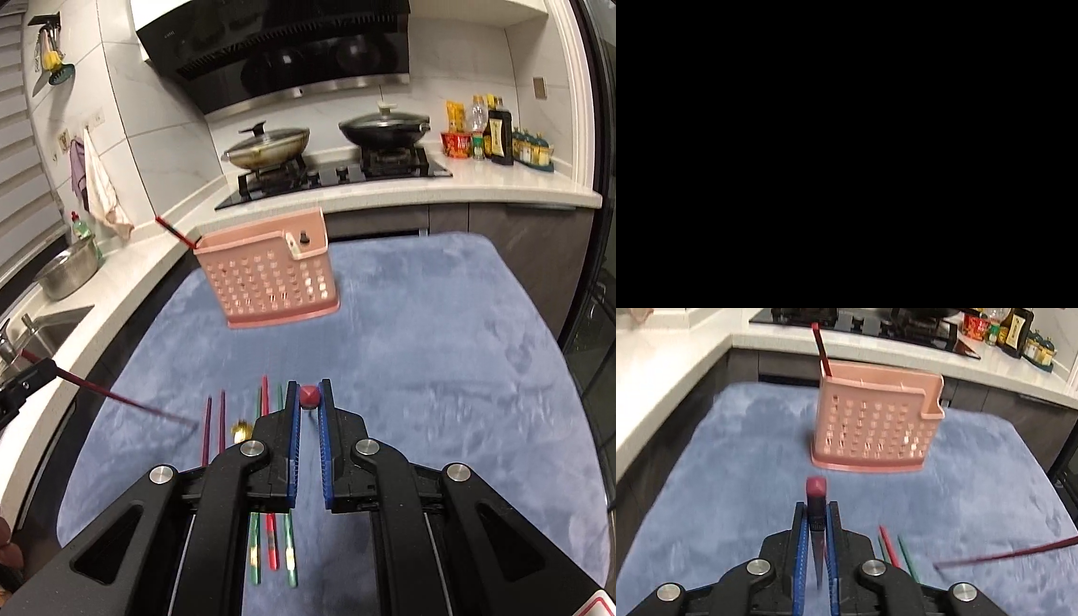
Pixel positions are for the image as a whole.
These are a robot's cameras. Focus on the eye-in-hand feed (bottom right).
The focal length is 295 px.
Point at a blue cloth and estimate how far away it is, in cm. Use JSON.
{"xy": [744, 458], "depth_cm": 43.8}
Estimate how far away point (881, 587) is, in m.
0.067
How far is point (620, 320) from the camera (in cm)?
71.9
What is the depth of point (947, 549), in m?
0.337
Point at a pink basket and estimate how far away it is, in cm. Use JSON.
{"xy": [878, 424], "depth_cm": 39.7}
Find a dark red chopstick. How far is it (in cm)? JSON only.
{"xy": [817, 501], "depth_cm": 11.8}
